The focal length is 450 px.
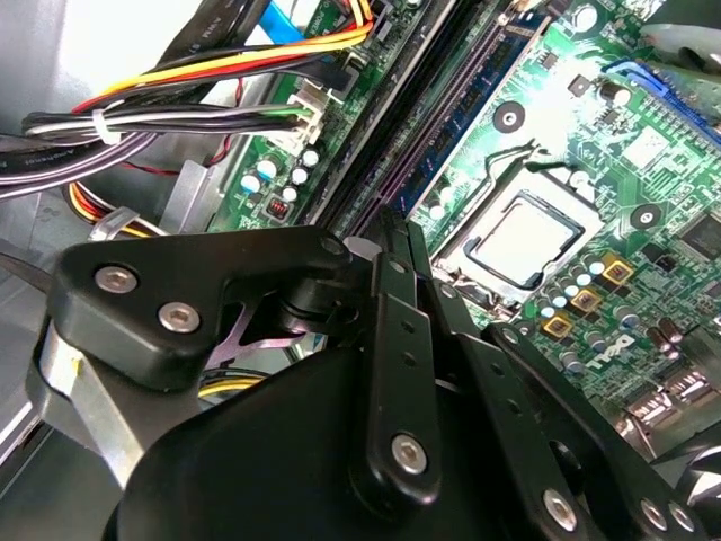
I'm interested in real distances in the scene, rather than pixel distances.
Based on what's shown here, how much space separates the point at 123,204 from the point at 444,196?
0.496 ft

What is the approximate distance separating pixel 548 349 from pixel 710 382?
0.069m

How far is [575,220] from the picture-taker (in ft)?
0.603

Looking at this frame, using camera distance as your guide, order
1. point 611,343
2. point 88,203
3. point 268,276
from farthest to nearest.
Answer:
point 611,343 → point 88,203 → point 268,276

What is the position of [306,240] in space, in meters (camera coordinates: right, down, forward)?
(-0.014, -0.007, 0.116)

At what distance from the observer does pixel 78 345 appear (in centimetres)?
7.4

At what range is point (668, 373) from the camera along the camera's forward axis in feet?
0.746

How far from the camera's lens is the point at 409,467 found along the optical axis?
0.209 feet

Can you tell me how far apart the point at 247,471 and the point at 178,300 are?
0.110ft

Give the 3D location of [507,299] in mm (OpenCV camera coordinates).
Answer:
(69, 15, 208)

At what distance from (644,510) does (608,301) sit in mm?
147

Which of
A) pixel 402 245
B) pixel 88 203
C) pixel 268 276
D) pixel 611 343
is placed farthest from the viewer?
pixel 611 343

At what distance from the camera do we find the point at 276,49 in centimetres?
11.8

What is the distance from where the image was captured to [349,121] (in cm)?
17.1

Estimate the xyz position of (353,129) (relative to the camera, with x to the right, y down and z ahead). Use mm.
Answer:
(-2, -52, 169)

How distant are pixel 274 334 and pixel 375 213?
0.087 m

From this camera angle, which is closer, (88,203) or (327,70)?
(327,70)

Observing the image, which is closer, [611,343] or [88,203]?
[88,203]

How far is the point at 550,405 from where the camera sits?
107 millimetres

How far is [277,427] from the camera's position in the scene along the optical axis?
68 millimetres

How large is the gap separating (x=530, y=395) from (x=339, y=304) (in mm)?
53

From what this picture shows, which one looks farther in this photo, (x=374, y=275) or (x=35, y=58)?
(x=35, y=58)

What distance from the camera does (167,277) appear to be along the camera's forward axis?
3.24 inches
